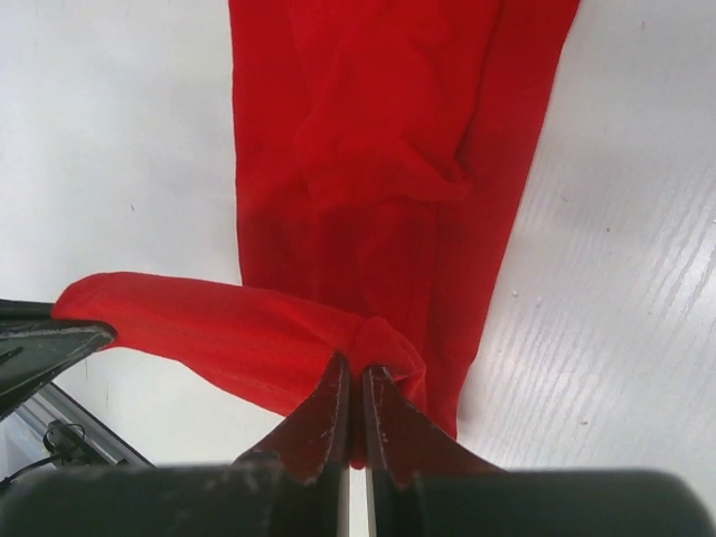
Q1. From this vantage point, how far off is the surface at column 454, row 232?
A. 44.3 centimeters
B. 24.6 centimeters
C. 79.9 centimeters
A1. B. 24.6 centimeters

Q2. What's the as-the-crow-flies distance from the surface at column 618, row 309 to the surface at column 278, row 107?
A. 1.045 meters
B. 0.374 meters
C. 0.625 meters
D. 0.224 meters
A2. D. 0.224 meters

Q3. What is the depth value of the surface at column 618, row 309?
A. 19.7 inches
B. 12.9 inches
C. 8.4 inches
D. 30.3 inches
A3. C. 8.4 inches

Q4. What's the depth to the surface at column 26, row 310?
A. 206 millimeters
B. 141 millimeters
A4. A. 206 millimeters

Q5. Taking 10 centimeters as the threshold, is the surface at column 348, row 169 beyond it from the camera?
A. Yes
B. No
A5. A. Yes

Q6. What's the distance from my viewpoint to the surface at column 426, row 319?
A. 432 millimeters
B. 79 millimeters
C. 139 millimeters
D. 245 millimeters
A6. D. 245 millimeters

